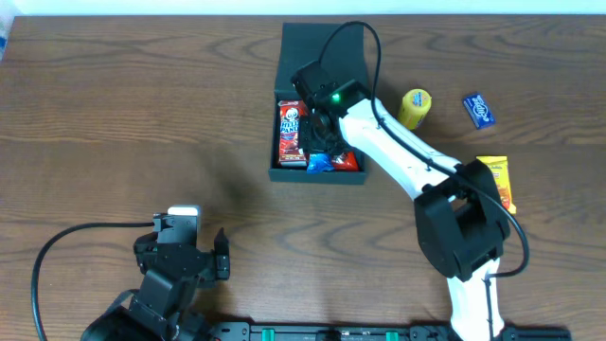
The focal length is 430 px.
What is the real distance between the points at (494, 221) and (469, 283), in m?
0.092
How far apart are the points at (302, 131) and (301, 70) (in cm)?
14.0
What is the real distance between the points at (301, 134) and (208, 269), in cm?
30.0
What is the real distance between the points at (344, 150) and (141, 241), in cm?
38.2
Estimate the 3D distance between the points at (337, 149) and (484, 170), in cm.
34.5
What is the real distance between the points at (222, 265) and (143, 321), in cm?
15.9
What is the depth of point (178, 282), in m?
0.494
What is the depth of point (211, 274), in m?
0.632
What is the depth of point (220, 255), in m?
0.646
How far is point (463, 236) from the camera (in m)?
0.495
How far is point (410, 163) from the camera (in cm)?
52.4
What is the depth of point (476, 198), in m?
0.530
